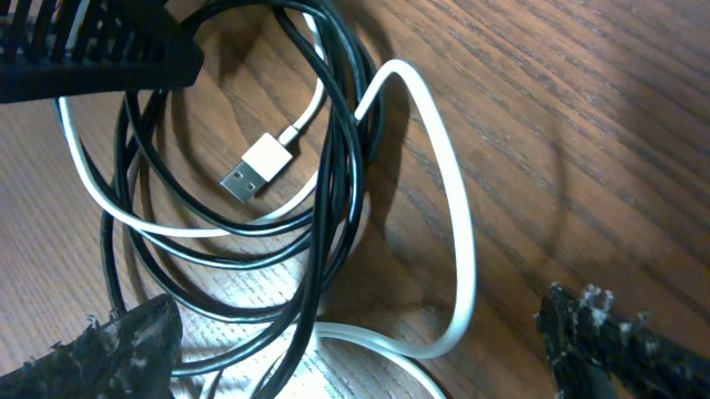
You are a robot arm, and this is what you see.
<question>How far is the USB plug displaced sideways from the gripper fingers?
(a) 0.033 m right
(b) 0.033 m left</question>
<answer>(b) 0.033 m left</answer>
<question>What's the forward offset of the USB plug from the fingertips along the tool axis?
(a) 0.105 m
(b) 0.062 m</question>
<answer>(b) 0.062 m</answer>
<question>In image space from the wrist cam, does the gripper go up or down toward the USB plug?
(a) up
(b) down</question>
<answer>(a) up</answer>
